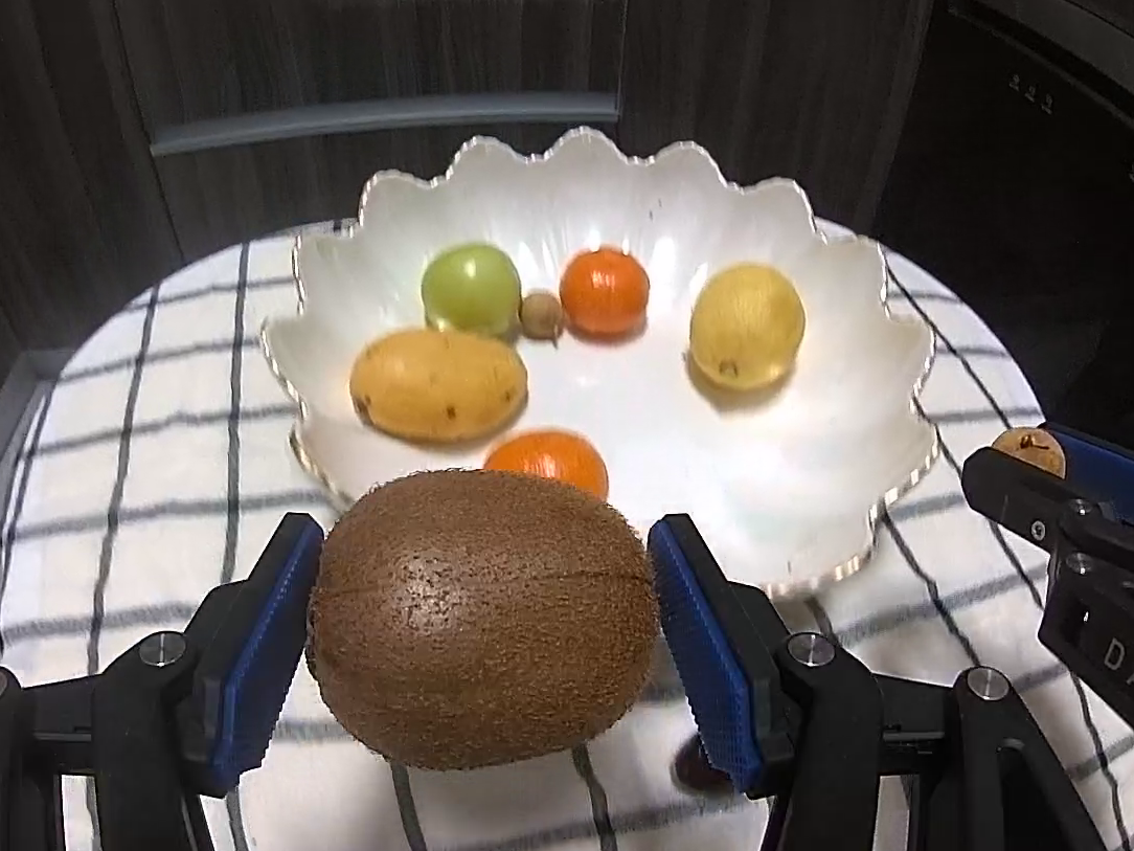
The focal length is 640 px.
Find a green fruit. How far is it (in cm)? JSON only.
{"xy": [472, 288], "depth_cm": 29.8}
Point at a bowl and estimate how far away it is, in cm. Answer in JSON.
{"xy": [786, 477], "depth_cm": 25.7}
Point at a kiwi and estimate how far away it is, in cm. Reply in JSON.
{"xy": [483, 609], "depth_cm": 8.7}
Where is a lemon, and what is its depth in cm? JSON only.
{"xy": [745, 321], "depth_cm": 26.6}
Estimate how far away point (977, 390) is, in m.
0.301
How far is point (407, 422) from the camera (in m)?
0.262
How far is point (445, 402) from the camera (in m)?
0.259
